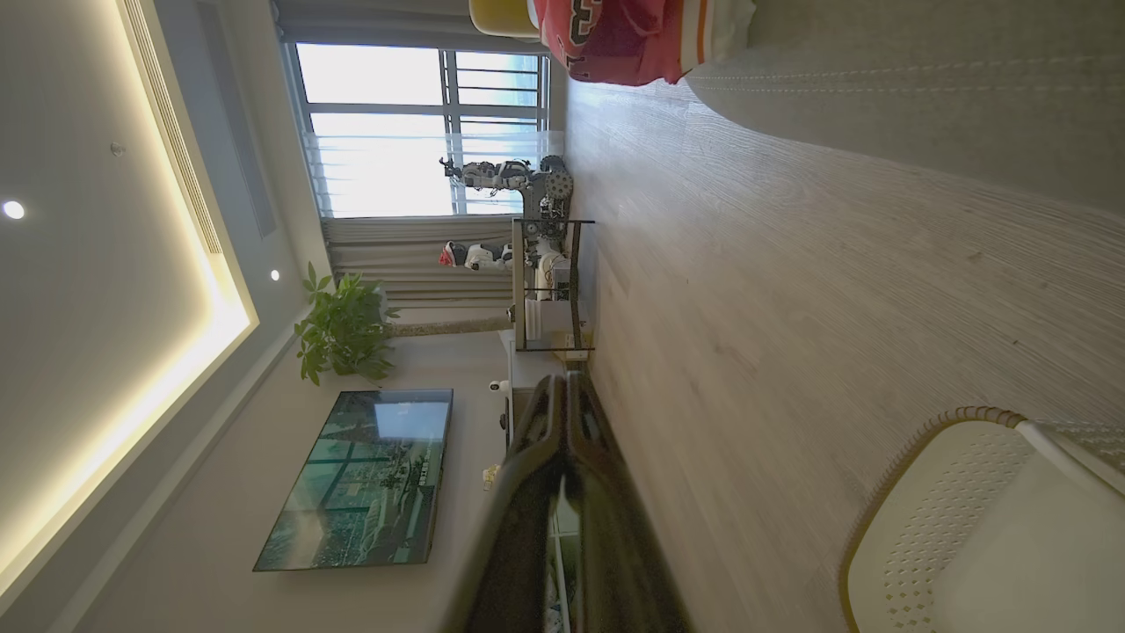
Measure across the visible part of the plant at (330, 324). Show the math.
True span ~ 78.0 cm
Edge pixels: (298, 322), (390, 330)
Span in pixels = sqrt((390 - 298)**2 + (330 - 322)**2) = 92 px
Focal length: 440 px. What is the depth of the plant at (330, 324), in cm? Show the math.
Depth = focal length * true span / span in pixels = 440 * 78.0 / 92 = 373.0 cm
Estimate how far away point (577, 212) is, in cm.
317.3
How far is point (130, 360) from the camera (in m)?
2.564
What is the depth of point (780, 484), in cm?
82.0
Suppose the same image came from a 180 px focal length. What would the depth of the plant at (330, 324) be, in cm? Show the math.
Depth = focal length * true span / span in pixels = 180 * 78.0 / 92 = 152.6 cm
